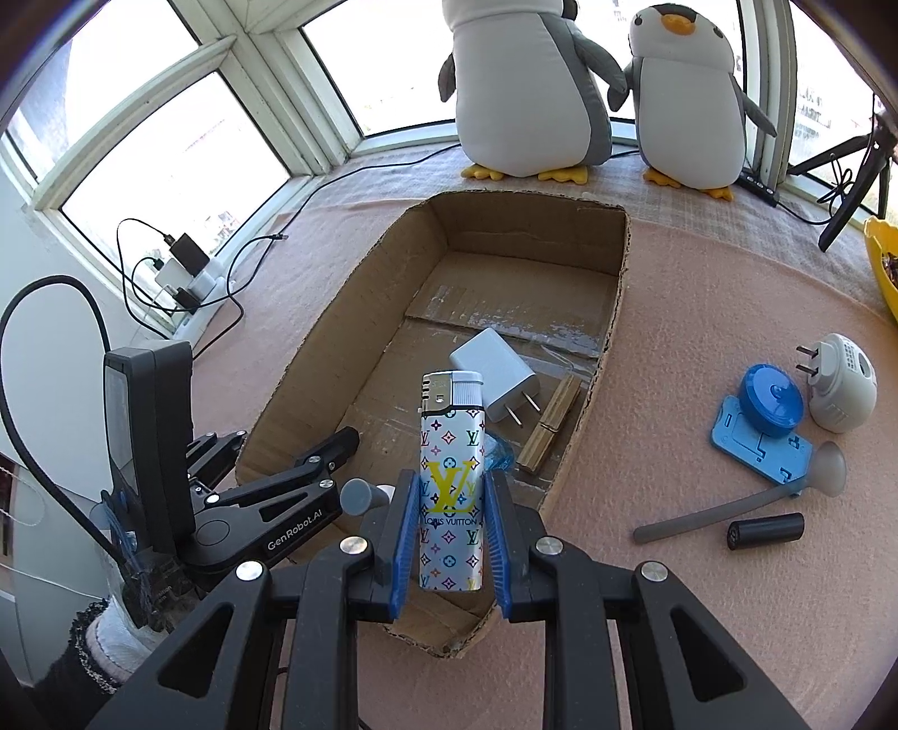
Operator: The white patterned lighter is staying where it is; to get the cardboard box at (534, 267) there, must it go farther from the camera or closer to it?
Robot: closer
Operator: Does the width of the white patterned lighter exceed 1 centimeter? Reply YES or NO.
Robot: YES
Operator: In the image, should the white patterned lighter move up or down to reach the cardboard box at (534, 267)?
Robot: up
